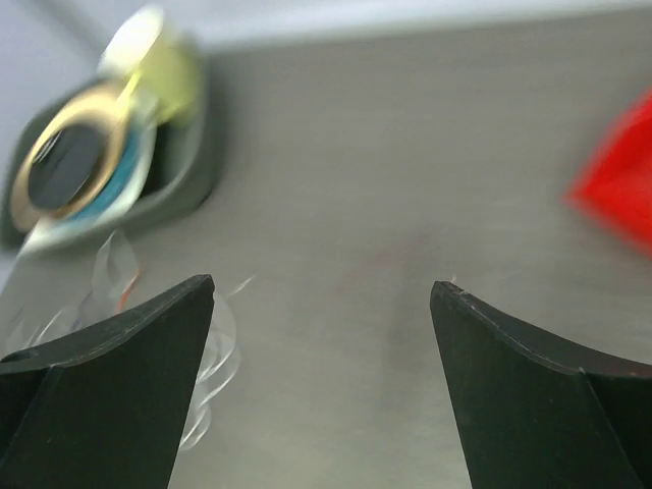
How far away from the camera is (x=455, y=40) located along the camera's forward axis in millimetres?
407

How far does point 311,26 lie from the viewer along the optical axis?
0.505 m

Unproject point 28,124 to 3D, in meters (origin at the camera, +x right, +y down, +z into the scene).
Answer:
(-0.456, -0.181, 0.601)

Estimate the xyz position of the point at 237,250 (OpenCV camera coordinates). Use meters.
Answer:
(-0.097, 0.007, 0.430)

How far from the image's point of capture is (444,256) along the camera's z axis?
33.7cm

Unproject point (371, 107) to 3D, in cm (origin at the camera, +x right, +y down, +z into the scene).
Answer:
(4.6, -14.4, 42.2)

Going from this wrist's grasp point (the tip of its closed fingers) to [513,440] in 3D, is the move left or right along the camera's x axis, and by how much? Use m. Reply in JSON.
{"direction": "right", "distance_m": 0.043}

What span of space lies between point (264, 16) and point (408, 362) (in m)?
0.486

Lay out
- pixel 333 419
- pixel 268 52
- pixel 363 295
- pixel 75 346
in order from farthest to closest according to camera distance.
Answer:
pixel 268 52 → pixel 363 295 → pixel 333 419 → pixel 75 346

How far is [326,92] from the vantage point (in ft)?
1.493

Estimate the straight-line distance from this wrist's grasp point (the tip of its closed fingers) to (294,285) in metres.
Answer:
0.240

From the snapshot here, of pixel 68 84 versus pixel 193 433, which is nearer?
pixel 193 433

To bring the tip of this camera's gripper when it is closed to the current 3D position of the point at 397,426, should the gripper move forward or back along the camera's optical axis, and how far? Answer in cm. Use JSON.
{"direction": "forward", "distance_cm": 15.8}

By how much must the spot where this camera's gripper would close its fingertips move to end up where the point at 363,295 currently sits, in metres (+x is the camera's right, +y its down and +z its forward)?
(0.034, 0.028, 0.206)

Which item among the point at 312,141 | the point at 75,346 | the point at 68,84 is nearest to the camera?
the point at 75,346

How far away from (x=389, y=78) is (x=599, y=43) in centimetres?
18.9

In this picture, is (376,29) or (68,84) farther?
(68,84)

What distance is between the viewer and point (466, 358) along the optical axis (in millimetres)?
114

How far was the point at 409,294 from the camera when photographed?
0.338 m

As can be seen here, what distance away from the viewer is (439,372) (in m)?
0.308

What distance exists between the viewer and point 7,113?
620mm

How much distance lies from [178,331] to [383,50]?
41.8cm

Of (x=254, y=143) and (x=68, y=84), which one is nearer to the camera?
(x=254, y=143)

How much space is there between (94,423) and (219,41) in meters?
0.610

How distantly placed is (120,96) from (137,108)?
2.9 cm

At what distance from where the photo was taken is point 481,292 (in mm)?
315
